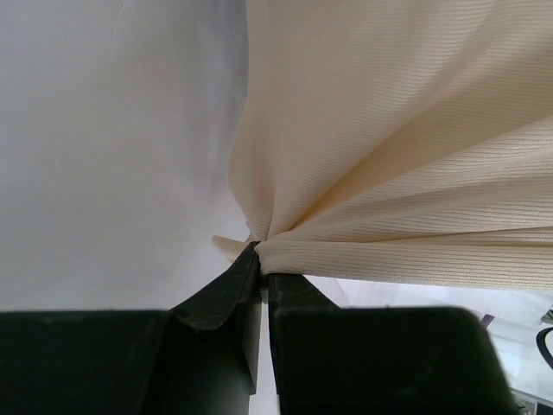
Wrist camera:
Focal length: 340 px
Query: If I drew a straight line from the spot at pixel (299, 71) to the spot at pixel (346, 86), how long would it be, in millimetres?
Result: 24 mm
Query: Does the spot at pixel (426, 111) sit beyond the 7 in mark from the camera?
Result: nope
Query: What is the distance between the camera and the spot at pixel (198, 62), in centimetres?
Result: 17 cm
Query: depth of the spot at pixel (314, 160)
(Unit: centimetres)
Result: 14 cm
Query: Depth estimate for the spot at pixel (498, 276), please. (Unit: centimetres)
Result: 11 cm
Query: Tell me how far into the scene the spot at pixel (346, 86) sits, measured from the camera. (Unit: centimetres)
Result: 15 cm
